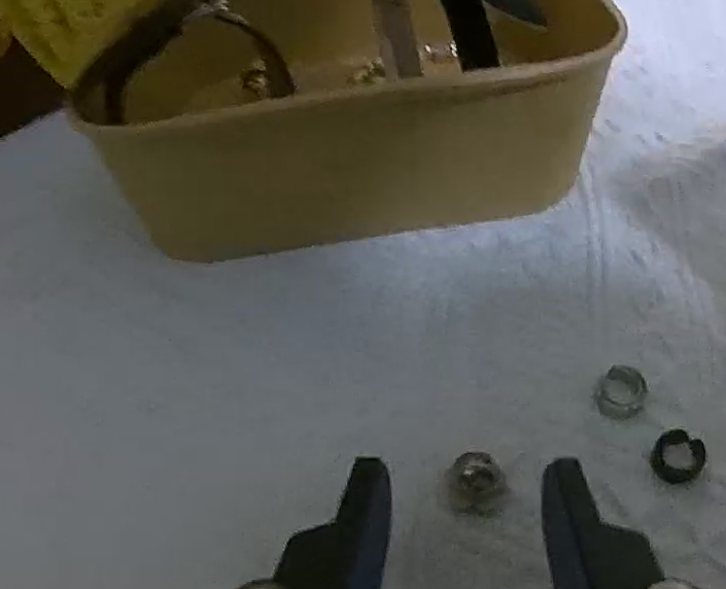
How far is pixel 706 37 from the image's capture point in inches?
10.04

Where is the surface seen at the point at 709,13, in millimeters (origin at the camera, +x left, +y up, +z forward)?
(-175, 150, 271)

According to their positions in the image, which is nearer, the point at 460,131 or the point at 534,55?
the point at 460,131

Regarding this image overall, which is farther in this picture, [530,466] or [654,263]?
[654,263]

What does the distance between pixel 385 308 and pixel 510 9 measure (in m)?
0.086

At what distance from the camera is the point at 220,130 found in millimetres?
151

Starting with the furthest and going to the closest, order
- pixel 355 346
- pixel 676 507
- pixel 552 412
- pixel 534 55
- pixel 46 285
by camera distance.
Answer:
pixel 534 55 → pixel 46 285 → pixel 355 346 → pixel 552 412 → pixel 676 507

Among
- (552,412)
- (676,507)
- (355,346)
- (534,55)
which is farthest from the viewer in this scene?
(534,55)

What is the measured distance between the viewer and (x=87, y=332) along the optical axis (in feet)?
0.594

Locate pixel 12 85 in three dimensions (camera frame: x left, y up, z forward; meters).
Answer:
(0.168, 0.097, 0.255)

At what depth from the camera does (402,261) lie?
0.184m

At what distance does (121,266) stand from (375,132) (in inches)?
3.84

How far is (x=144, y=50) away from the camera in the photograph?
0.159m

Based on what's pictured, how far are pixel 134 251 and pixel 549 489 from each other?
15.3 centimetres

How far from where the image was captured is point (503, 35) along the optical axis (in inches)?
9.46

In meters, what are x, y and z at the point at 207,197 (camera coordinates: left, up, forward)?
(0.044, 0.027, 0.171)

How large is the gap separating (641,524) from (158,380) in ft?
0.419

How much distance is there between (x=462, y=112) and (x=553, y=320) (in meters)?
0.060

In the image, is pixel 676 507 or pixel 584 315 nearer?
pixel 676 507

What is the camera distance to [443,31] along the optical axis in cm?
24.5

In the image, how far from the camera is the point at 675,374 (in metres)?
0.147

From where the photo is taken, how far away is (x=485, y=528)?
130 millimetres

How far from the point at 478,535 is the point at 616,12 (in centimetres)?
14.9
